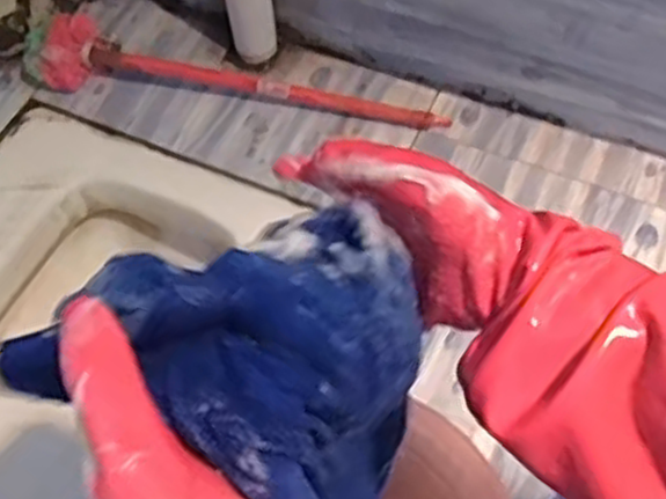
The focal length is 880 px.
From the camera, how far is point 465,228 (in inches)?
18.32

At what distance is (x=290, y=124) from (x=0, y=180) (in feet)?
1.074

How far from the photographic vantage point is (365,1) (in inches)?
37.01

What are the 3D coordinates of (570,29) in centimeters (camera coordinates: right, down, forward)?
(23.3, -21.6, 86.5)

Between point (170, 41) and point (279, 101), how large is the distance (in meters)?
0.176

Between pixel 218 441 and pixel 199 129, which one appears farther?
pixel 199 129

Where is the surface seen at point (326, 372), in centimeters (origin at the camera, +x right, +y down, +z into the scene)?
(-0.3, 5.6, 40.8)

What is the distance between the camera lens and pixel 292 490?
38.4 centimetres

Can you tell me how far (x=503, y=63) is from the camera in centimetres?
93.5

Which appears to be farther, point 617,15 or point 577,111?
point 577,111

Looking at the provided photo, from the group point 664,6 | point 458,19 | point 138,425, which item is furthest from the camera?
point 458,19

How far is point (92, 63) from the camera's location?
989 millimetres

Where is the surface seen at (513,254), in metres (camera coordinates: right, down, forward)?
(0.094, 0.002, 0.463)

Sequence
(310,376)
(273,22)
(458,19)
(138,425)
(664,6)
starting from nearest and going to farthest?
(138,425)
(310,376)
(664,6)
(458,19)
(273,22)

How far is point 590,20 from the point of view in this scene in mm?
846

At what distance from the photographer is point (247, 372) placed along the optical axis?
0.383 metres

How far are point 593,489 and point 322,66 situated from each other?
28.06 inches

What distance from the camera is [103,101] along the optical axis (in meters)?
0.995

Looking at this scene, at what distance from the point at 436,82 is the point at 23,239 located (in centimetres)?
48.8

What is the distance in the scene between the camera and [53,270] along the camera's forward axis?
101.1cm

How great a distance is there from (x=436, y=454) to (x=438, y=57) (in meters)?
0.453

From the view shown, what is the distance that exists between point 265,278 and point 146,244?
66.0 centimetres
